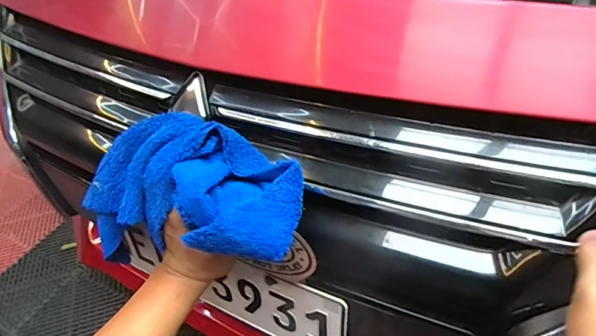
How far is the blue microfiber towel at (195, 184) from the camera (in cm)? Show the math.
Opposite edges: (87, 188), (304, 187)
Actual span ~ 21.4 cm
Apparent span = sqrt((304 - 87)**2 + (188 - 187)**2) = 217 px
Focal length ~ 420 px
Distance = focal length * actual span / apparent span = 420 * 21.4 / 217 = 41.4 cm
